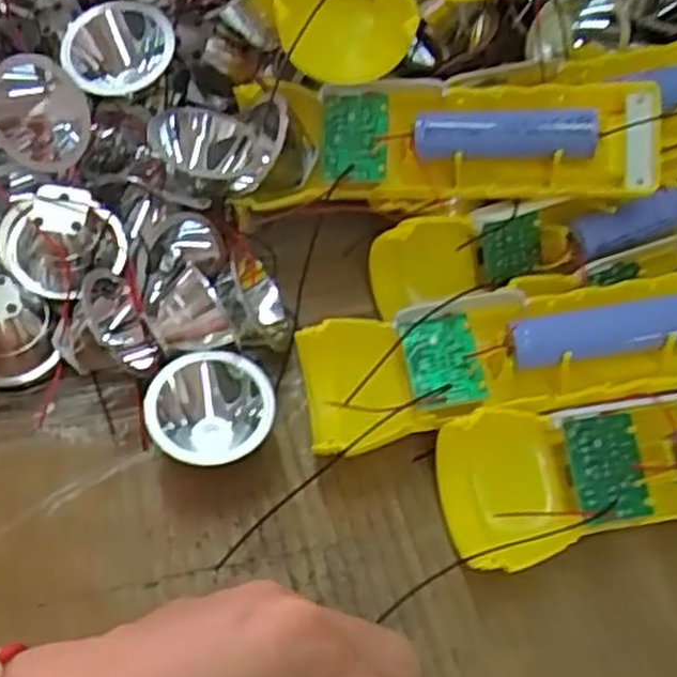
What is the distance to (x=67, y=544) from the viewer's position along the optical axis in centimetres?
28.7

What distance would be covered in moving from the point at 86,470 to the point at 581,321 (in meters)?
0.183

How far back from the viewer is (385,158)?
12.13 inches

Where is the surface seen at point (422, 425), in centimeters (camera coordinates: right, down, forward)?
(2.9, 2.9, 28.8)

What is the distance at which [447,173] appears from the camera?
309mm

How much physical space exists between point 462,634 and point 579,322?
109mm

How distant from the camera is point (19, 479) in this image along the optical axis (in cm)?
30.1

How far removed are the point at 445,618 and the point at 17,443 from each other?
16.6cm

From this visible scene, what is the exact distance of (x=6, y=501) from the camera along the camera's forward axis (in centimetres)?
29.6

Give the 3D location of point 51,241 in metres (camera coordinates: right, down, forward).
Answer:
(-0.104, -0.035, 0.300)

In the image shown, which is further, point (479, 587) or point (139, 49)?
point (139, 49)

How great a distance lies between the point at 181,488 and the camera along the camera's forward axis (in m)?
0.302

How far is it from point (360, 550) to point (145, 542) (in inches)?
2.90

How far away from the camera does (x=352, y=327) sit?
0.306m

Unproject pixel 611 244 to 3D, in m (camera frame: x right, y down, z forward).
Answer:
(0.100, -0.035, 0.315)

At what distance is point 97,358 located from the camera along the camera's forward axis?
11.90 inches

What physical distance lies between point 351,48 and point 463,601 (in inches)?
7.80

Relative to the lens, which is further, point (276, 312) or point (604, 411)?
point (276, 312)

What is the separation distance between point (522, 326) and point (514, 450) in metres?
0.041

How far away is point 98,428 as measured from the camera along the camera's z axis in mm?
312

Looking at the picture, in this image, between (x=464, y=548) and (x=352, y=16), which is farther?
(x=352, y=16)
